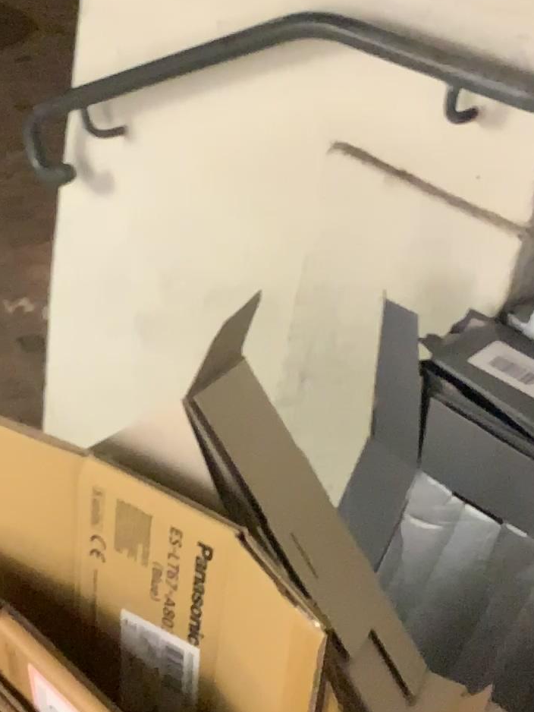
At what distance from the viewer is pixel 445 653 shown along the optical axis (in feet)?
4.39

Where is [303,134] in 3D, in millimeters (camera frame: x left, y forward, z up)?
(-50, 1673, 302)

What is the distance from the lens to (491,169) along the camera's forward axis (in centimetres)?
148

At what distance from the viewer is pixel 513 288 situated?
149cm

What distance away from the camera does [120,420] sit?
215 centimetres

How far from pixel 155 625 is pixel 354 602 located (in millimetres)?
200

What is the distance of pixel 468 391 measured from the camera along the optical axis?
133 cm

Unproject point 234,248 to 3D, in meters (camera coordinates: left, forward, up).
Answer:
(0.05, 1.83, 0.16)

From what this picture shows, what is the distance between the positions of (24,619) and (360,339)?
718mm

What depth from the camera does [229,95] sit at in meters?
1.77

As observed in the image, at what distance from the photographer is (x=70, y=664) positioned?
1.14 metres

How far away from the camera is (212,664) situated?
103 cm

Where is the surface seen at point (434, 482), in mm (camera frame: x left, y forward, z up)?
(-194, 1408, -147)

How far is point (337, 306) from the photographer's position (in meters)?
1.70
